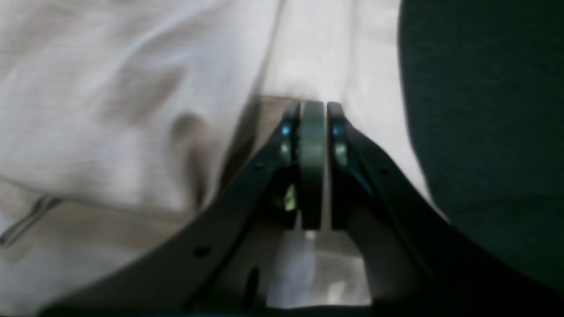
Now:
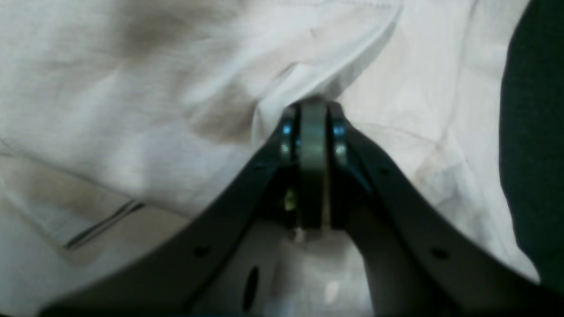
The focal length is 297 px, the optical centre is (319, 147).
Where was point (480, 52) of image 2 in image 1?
[378, 19]
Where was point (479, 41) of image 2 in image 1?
[377, 9]
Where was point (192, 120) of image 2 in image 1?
[100, 108]
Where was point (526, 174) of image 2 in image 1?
[436, 134]
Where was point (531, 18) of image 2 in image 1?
out of view
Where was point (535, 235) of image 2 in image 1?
[450, 192]
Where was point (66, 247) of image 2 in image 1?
out of view
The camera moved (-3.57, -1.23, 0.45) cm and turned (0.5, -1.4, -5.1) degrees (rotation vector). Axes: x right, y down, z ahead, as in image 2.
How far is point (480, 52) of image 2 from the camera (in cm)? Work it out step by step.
In image 1: (378, 19)
Lens distortion: small
With the camera's turn undone = (378, 19) rotated by (-0.5, 1.4, 5.1) degrees = (396, 27)
Disparity in x = 396 - 480 = -84 px
Pixels from centre = 396 - 319 = 77 px
Depth = (focal length · move right - pixels from centre · move ahead) / disparity = (297 · (-3.57) - 77 · 0.45) / (-84) = (-1060.29 - 34.65) / (-84) = -1094.94 / (-84) = 13.0 cm
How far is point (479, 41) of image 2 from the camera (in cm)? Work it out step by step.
In image 1: (377, 9)
Lens distortion: small
With the camera's turn undone = (377, 9) rotated by (-0.5, 1.4, 5.1) degrees = (396, 17)
Disparity in x = 396 - 479 = -83 px
Pixels from centre = 396 - 319 = 77 px
Depth = (focal length · move right - pixels from centre · move ahead) / disparity = (297 · (-3.57) - 77 · 0.45) / (-83) = (-1060.29 - 34.65) / (-83) = -1094.94 / (-83) = 13.2 cm
